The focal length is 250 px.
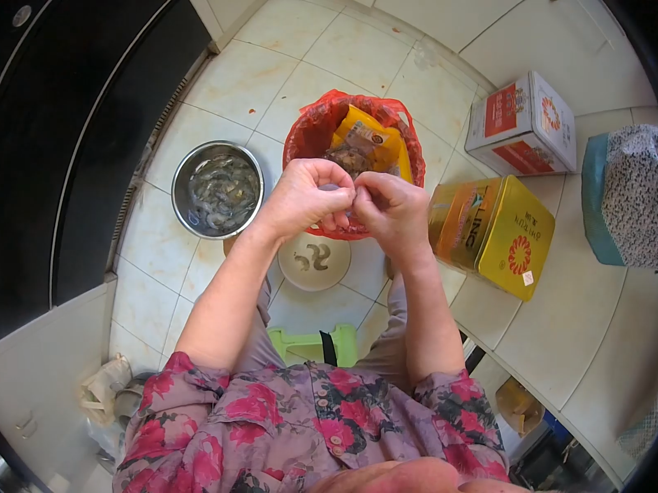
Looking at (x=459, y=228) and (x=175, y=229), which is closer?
(x=459, y=228)

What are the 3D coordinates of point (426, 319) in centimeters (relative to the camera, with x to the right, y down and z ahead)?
(12.4, 9.0, 29.1)

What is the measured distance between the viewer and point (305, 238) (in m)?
0.78

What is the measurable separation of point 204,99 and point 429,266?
828 millimetres

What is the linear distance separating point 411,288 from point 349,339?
55.4 centimetres

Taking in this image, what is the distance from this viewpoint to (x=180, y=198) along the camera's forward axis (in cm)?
66.6

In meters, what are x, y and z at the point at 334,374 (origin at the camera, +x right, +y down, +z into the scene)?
(0.011, 0.190, 0.342)

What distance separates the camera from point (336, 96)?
0.45m

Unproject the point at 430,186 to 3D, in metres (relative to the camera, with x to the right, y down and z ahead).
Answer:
(0.344, -0.202, 0.790)

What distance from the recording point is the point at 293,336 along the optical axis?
2.508 feet

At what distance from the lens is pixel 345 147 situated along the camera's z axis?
0.64 meters

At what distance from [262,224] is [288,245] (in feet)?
1.70

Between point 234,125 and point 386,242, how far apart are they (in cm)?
66.1

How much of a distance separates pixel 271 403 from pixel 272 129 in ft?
2.34

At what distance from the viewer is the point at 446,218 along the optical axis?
2.151ft

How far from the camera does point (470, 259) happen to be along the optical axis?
489mm

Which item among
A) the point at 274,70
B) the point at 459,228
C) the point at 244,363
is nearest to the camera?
the point at 244,363

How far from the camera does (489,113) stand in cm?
62.2

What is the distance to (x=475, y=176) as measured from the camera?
0.81 meters

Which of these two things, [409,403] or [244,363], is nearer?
[409,403]

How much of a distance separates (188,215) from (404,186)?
65.4 cm

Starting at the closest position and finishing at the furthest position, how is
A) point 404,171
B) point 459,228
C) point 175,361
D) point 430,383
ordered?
1. point 175,361
2. point 430,383
3. point 404,171
4. point 459,228

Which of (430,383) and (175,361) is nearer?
(175,361)
